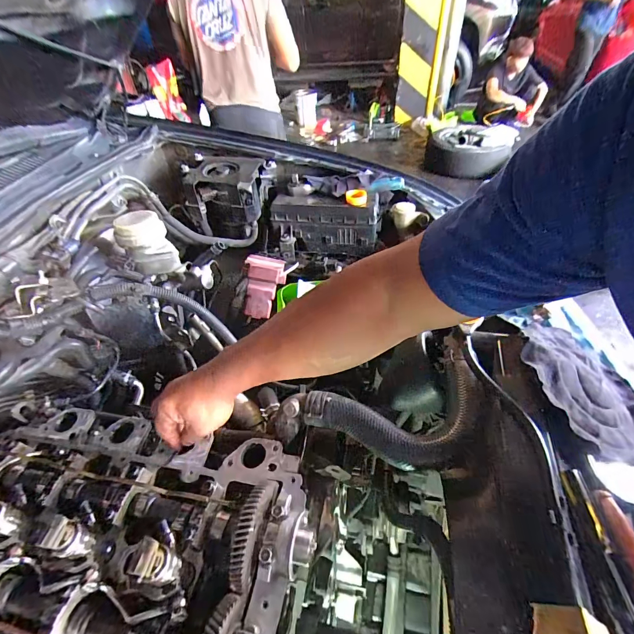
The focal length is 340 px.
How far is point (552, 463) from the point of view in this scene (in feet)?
1.140

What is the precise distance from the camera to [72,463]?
17.14 inches

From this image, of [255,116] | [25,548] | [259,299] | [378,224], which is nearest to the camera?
[25,548]

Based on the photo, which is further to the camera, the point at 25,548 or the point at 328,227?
the point at 328,227

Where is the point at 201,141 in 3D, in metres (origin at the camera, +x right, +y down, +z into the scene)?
(-0.262, -0.398, 0.771)

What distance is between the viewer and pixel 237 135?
29.75 inches

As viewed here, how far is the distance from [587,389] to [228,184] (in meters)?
0.665

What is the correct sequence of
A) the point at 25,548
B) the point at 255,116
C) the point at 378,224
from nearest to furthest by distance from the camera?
1. the point at 25,548
2. the point at 378,224
3. the point at 255,116

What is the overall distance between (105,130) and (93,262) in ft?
1.450

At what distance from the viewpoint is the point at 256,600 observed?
324 mm

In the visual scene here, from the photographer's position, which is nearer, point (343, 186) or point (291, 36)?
point (343, 186)

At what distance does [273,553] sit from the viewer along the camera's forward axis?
335 millimetres

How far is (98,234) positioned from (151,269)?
16.5 centimetres

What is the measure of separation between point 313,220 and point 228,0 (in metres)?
1.513

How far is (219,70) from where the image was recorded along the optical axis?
70.20 inches

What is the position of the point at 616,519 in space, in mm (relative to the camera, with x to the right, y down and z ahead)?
(276, 186, 312)

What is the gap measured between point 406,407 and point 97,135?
0.805 m

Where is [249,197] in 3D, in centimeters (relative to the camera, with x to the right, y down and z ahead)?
(-13.9, -24.6, 69.9)

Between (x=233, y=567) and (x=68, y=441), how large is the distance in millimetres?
319

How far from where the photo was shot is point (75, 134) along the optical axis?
665 mm

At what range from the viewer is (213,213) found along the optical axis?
742 millimetres

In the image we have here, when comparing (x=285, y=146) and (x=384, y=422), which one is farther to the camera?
(x=285, y=146)

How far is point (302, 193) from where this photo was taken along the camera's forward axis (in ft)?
2.378
